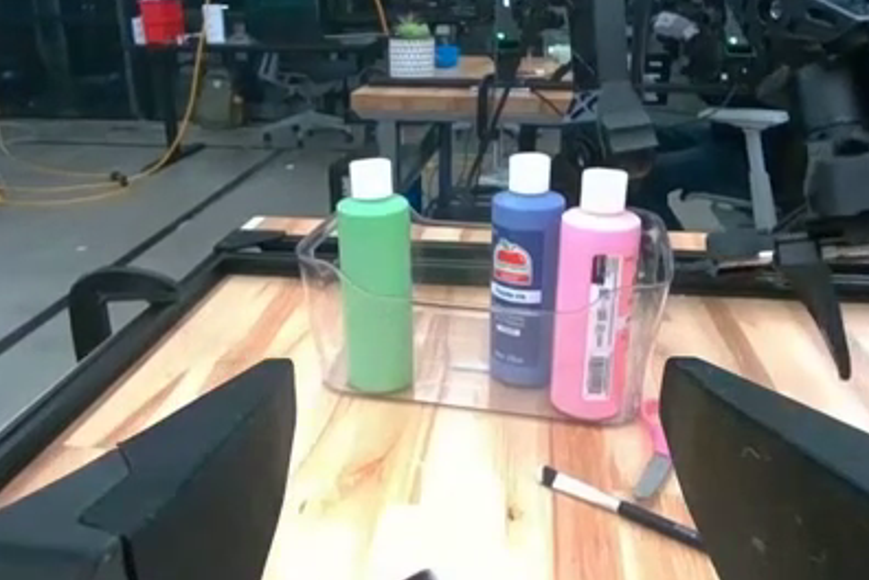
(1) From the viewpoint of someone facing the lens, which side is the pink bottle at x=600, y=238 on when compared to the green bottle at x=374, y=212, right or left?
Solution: left
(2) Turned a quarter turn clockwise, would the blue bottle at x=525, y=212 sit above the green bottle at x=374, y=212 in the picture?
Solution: no
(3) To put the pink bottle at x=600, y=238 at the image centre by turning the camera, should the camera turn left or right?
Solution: right
